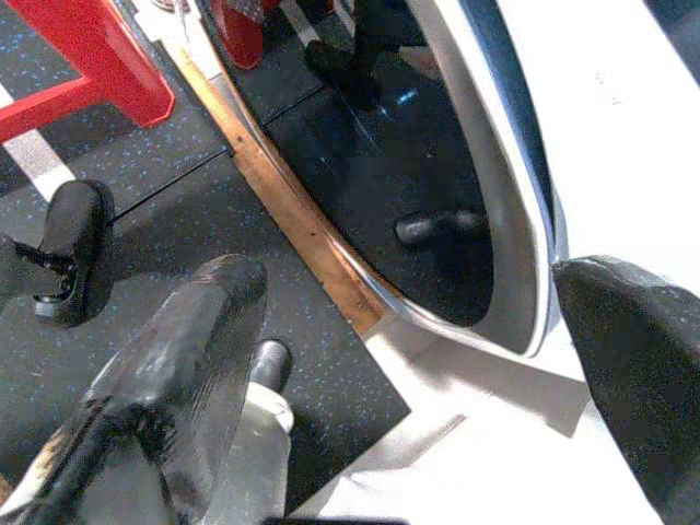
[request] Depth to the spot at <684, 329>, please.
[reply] Maybe 64 mm.
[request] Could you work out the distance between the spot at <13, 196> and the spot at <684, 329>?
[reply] 722 mm or so.
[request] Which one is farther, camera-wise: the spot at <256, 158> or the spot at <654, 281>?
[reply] Looks like the spot at <256, 158>.
